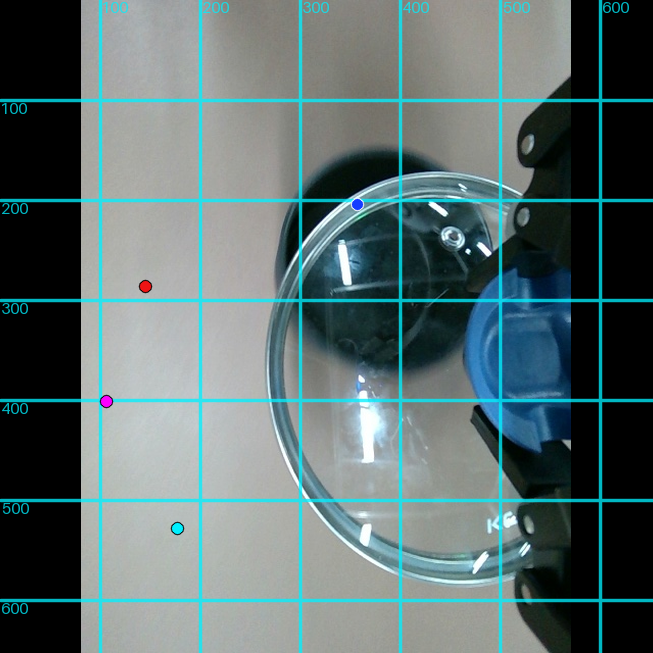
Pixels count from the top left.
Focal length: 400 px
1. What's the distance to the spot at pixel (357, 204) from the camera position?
18.0 cm
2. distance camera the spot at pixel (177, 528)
31.9 cm
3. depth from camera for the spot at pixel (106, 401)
31.1 cm
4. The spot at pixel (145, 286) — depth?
32.3 cm
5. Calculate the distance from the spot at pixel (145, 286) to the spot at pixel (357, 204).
21.9 cm
